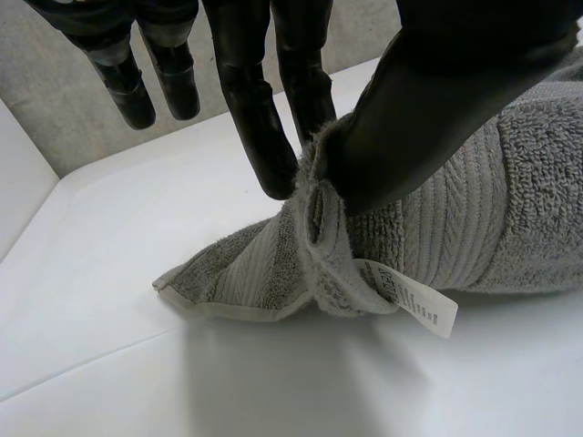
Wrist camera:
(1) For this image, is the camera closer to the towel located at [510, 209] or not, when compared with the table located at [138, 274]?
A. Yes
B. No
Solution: A
